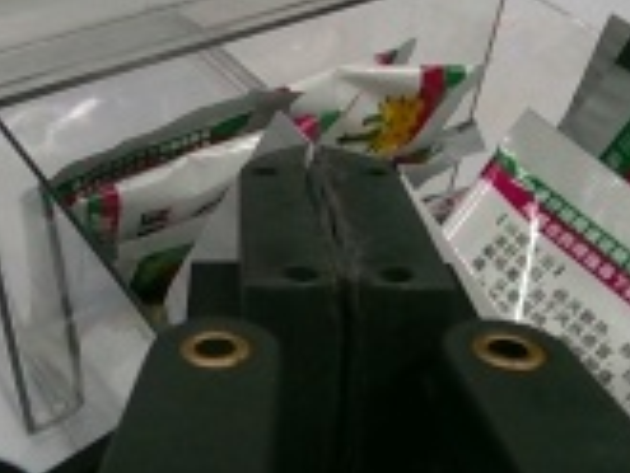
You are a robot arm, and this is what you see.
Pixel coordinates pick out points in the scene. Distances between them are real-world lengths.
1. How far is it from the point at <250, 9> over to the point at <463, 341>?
Going straight from the point at <250, 9> to the point at <463, 341> covers 13.2 centimeters.
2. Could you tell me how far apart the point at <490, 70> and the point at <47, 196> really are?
The actual distance between the point at <490, 70> and the point at <47, 196> is close to 14.5 centimeters.
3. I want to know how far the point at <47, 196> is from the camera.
By my estimate, the point at <47, 196> is 14.7 centimeters from the camera.
